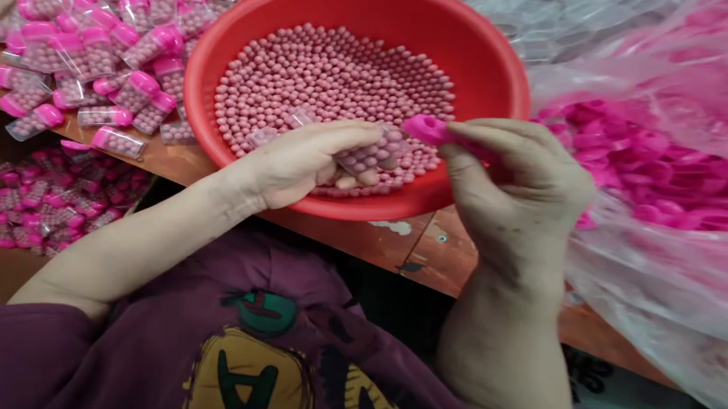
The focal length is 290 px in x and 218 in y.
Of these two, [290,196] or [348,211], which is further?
[348,211]

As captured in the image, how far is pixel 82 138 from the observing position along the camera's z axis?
10.13 inches

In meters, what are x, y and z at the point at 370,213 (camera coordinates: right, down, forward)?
(0.004, 0.010, 0.287)

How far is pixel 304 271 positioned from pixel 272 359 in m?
0.17

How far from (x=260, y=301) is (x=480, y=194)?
0.21 metres

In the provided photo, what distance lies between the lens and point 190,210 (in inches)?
7.56

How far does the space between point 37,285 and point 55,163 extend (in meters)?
0.57

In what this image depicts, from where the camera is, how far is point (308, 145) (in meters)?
0.20

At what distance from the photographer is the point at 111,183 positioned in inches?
21.11

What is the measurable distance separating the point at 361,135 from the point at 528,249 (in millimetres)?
144

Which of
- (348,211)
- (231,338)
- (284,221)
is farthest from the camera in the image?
(284,221)

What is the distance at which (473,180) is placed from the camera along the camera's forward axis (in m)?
0.25

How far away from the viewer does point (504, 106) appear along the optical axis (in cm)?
35.7

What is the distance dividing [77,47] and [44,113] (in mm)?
119

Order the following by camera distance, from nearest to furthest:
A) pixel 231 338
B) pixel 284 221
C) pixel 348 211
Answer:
pixel 231 338
pixel 348 211
pixel 284 221

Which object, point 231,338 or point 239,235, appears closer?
point 231,338

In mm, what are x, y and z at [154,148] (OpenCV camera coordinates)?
(-252, -90, 294)

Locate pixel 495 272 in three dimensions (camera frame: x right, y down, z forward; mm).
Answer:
(87, 64, 287)

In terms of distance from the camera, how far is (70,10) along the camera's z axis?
0.20 metres

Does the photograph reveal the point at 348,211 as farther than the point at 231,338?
Yes

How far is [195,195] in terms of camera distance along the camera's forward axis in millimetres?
190

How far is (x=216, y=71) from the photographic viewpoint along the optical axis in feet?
0.85

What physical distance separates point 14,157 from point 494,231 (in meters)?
0.86
